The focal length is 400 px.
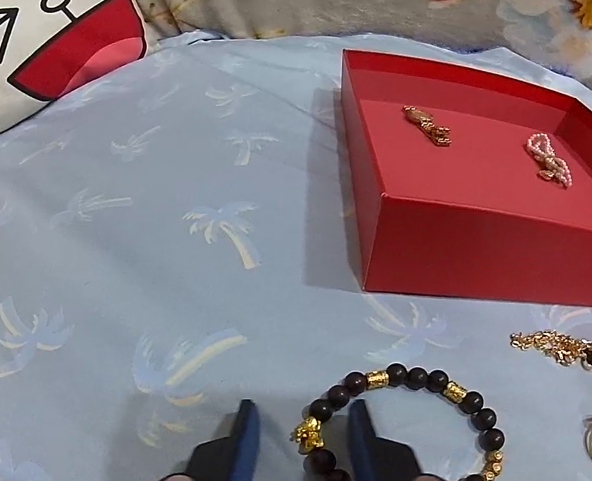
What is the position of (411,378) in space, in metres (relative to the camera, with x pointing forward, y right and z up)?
(0.129, 0.041, -0.048)

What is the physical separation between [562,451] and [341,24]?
20.79 inches

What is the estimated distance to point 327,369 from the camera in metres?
0.14

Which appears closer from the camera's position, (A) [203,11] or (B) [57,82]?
(B) [57,82]

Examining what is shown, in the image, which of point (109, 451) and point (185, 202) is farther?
point (185, 202)

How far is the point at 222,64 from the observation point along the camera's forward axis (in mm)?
377

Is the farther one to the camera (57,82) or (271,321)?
(57,82)

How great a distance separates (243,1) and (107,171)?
361 millimetres

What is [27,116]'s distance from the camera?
1.133 feet

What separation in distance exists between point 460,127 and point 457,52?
0.711 feet

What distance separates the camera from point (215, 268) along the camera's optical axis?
0.17 m

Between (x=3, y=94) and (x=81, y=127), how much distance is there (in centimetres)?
12.0

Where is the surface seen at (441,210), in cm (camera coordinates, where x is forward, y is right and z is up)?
(13.5, 5.2, 1.2)

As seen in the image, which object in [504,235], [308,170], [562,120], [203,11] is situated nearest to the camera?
[504,235]

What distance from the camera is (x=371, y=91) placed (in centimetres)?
33.5

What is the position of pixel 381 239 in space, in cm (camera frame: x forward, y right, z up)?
(14.7, 3.2, 0.1)

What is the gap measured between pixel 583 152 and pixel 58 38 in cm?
54.0

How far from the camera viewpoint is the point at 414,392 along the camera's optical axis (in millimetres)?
129

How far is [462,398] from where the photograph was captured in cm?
12.3

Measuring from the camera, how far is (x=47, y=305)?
15.4 cm

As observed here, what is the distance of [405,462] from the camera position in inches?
3.17

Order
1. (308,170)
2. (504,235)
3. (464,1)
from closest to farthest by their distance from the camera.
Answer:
(504,235) < (308,170) < (464,1)

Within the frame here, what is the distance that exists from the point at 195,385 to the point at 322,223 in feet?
0.35
